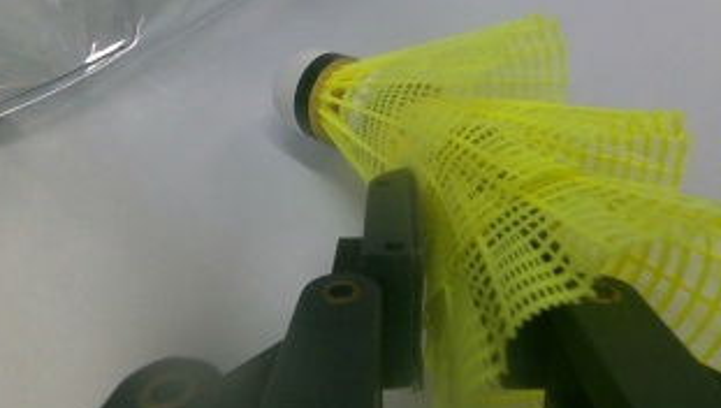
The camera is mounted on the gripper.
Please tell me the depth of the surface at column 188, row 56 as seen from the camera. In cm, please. Approximately 19.0 centimetres.
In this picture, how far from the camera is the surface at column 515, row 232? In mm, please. The camera is 81 millimetres from the surface at column 515, row 232.
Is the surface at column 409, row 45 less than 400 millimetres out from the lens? yes
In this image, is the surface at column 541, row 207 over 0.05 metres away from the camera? yes
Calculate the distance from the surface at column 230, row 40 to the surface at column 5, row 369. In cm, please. Straight line: 12.6 centimetres.
